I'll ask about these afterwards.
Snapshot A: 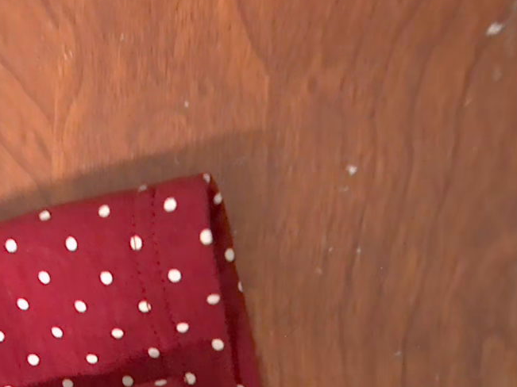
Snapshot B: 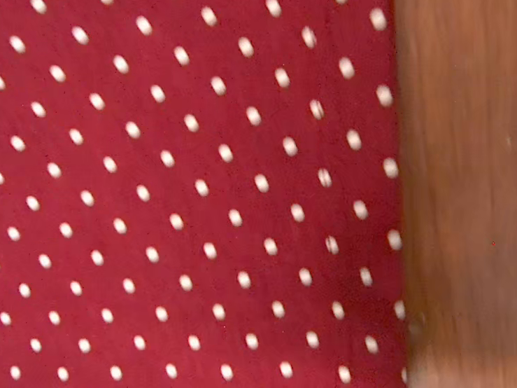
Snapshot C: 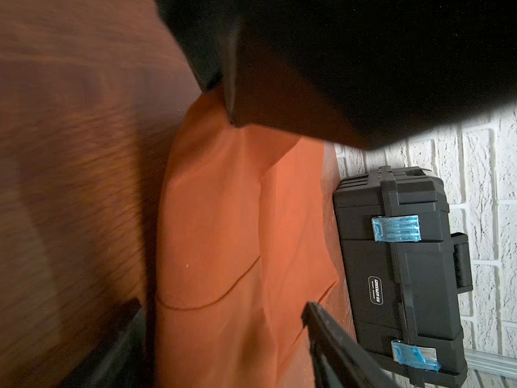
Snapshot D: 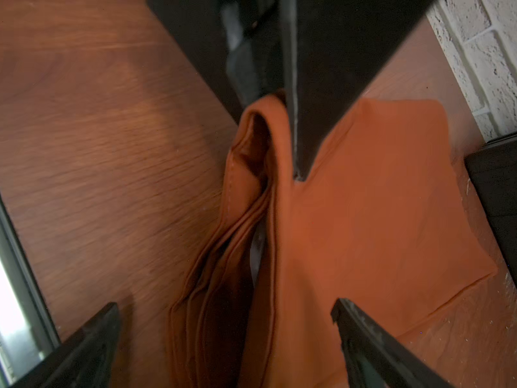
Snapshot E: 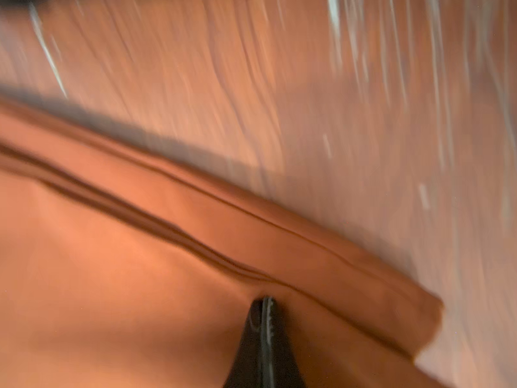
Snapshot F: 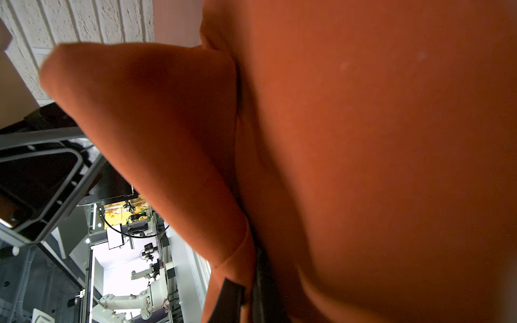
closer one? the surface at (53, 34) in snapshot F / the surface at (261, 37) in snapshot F the surface at (261, 37) in snapshot F
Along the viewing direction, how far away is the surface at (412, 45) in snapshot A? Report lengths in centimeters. around 16.8 cm
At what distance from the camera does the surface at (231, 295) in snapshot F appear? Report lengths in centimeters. around 6.6 cm
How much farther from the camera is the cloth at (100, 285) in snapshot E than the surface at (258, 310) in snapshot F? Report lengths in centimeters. 3.5 cm
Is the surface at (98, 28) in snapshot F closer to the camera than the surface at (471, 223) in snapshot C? yes
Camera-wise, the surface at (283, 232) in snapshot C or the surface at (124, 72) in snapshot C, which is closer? the surface at (124, 72) in snapshot C
